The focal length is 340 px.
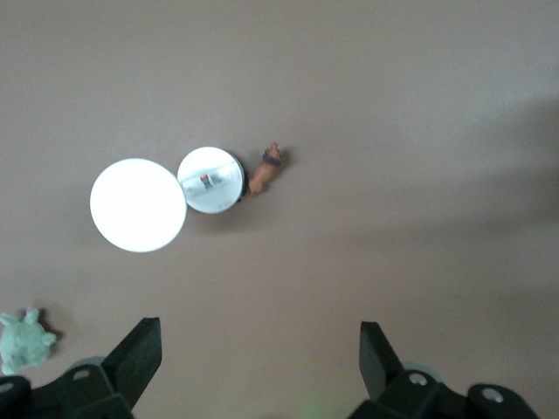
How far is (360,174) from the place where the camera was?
24.87 inches

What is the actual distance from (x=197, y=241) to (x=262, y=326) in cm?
21.4

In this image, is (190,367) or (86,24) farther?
(190,367)

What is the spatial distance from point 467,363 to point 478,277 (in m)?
0.182

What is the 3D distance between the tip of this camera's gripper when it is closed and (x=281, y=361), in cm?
57.7

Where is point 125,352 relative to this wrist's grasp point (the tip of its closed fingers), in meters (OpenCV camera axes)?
(-0.046, -0.012, -0.044)

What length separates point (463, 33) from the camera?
59.3cm

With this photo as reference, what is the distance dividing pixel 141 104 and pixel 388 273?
22.26 inches

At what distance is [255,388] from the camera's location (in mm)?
699

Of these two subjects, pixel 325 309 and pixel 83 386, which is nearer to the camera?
pixel 83 386

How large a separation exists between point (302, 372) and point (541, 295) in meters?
0.498

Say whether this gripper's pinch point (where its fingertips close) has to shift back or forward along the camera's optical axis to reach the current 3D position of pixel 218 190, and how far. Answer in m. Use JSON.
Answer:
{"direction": "forward", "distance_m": 0.447}

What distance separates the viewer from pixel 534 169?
62.6cm

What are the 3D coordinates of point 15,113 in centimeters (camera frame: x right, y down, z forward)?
(-49.7, -18.5, 62.5)

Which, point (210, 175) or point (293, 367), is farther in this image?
point (293, 367)

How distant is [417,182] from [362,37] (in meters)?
0.280

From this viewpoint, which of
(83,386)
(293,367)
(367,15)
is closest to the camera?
(83,386)

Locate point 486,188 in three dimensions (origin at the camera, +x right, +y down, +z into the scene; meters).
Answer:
(0.385, -0.047, 0.632)

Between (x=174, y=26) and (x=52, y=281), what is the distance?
1.792 feet

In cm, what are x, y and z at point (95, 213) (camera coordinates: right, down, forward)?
(-23.3, 0.0, 42.1)

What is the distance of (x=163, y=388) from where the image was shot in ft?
2.308

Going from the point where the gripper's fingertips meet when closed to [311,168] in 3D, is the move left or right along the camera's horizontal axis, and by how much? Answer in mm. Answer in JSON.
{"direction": "right", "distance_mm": 65}

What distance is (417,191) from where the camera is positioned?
0.635 m

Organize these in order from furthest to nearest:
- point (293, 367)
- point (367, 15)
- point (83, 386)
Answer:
1. point (293, 367)
2. point (367, 15)
3. point (83, 386)

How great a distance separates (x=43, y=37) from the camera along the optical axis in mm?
604

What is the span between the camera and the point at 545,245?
2.119 feet

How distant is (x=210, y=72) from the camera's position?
0.609 metres
